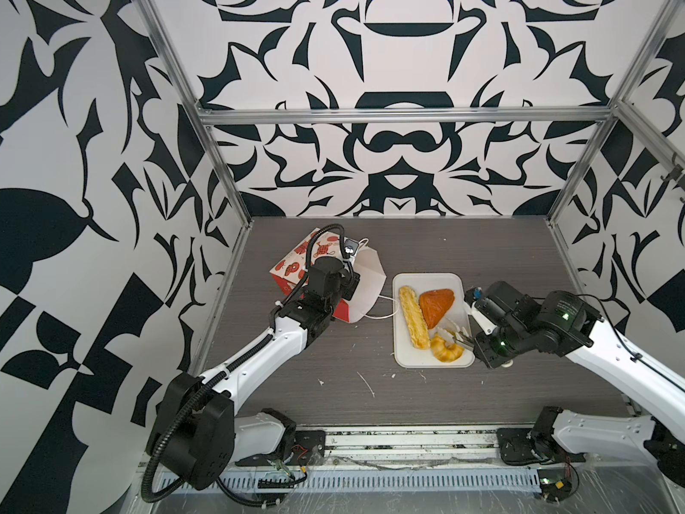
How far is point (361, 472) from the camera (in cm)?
72.1
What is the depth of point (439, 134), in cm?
102.5
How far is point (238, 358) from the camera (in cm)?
47.4
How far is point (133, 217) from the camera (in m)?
0.729
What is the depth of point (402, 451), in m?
0.751
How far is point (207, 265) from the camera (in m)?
1.030
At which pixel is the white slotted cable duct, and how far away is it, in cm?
(230, 482), 71.1 cm
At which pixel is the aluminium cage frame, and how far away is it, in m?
(209, 117), 0.947 m
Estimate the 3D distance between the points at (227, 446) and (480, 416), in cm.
58.9
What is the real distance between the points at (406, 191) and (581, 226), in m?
0.615
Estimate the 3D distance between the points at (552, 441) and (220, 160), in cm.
117.1
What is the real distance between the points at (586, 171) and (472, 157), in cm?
38.0
